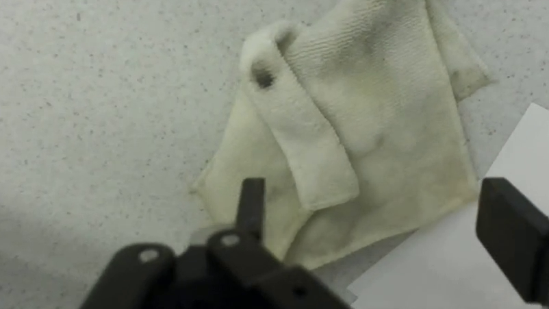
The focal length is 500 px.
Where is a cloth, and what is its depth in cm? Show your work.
Location: (345, 128)
Edge pixels: (194, 191), (471, 49)
Span in the image = sqrt((471 - 194)**2 + (191 - 49)**2) = 311 px
Real span ~ 19.2 cm
Depth = focal length * real span / span in the image = 500 * 19.2 / 311 = 30.9 cm
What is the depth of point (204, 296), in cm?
11.5
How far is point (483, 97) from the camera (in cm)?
29.8
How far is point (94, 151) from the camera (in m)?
0.326
